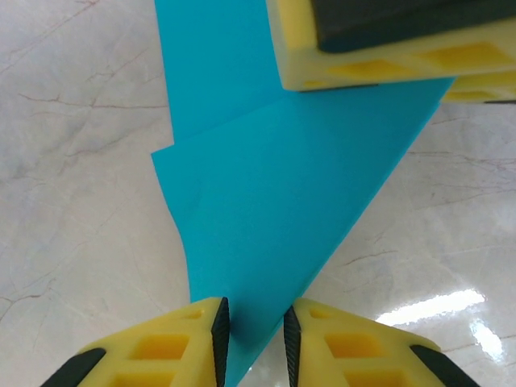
[request] Is the teal sheet at (298, 201) to the gripper's left or to its right?
[reply] Should be right.
[request] Please estimate how far the teal sheet at (298, 201) lies ahead of the gripper tips along its pointing axis. A rough figure will do.
[reply] 0.02 meters from the fingertips.
[request] you need to point at the teal sheet at (298, 201) - up or down in your camera picture?
[reply] Nudge it up.
